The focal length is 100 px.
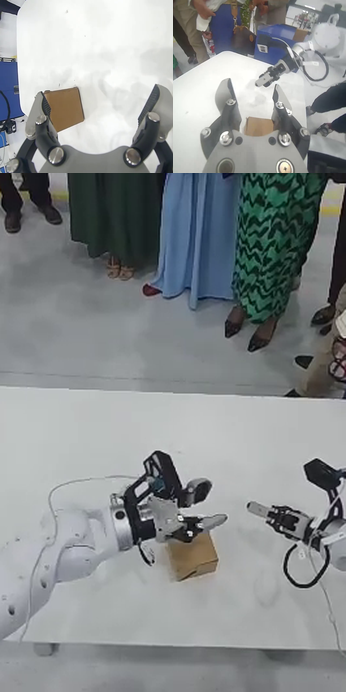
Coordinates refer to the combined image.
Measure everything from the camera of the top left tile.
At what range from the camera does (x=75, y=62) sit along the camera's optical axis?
266 millimetres

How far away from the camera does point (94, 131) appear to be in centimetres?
23.9

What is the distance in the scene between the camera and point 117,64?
0.19 metres

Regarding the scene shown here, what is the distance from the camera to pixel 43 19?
38.0 cm

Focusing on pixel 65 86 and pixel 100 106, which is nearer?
pixel 100 106

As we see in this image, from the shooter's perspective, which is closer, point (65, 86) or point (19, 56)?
point (65, 86)

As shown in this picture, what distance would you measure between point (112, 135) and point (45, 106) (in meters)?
0.16

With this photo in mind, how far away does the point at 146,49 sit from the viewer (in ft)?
0.49

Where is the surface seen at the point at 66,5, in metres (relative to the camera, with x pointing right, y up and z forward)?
(-0.054, 0.224, 0.279)

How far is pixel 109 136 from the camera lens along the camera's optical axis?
0.21 metres

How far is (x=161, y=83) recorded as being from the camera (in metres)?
0.14

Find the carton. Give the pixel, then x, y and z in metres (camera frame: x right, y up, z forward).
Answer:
[66, 107], at (-0.041, -0.046, 0.231)

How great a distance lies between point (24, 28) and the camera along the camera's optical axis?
1.732 ft

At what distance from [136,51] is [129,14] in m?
0.07

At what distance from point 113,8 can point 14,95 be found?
4.359ft

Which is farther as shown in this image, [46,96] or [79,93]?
[79,93]

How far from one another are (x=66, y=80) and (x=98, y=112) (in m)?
0.13

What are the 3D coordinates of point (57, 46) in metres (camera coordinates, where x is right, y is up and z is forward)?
(-0.085, 0.123, 0.322)
